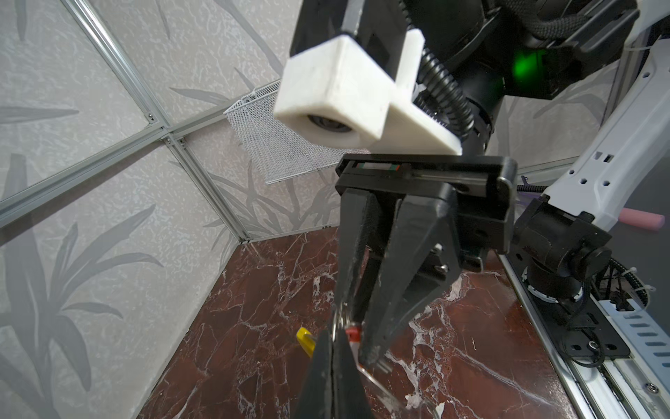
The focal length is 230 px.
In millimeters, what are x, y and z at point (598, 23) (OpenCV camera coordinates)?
(156, -103, 139)

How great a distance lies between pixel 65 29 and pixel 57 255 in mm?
435

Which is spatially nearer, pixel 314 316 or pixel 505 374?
pixel 505 374

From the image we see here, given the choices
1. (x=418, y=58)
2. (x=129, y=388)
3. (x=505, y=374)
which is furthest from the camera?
(x=129, y=388)

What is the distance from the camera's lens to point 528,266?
1.201 ft

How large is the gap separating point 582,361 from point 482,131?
1.151 ft

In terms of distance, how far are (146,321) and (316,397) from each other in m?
0.667

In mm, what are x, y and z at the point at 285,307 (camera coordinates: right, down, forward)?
(-109, 208, 527)

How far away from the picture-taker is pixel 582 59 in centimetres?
14.1

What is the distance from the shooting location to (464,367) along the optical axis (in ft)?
1.107

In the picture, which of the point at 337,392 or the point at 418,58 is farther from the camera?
the point at 418,58

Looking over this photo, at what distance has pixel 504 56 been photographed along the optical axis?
0.159 meters

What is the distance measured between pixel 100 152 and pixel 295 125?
619mm

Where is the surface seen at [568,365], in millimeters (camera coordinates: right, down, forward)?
(305, 191, 305)

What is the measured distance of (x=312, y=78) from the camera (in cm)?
7.1

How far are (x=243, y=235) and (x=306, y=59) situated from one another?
32.98 inches

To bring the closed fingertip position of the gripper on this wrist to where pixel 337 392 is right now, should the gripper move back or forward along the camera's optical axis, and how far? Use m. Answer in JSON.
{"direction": "back", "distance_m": 0.030}

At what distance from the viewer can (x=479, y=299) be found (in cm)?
39.9

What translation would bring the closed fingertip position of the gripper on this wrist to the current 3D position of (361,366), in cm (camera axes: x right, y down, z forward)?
(1.4, 1.9, 1.8)

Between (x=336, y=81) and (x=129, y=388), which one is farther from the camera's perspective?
(x=129, y=388)

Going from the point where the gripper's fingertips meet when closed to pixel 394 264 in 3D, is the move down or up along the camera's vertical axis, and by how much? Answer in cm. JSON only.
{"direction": "up", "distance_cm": 2.6}

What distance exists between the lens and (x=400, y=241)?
0.366 feet

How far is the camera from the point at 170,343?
56.2 cm

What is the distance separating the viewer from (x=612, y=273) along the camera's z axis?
0.354m

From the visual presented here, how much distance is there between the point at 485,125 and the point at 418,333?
1.136ft

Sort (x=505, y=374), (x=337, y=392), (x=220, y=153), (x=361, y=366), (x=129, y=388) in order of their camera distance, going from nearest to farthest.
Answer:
(x=337, y=392)
(x=361, y=366)
(x=505, y=374)
(x=129, y=388)
(x=220, y=153)

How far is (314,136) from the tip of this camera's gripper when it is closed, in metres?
0.079
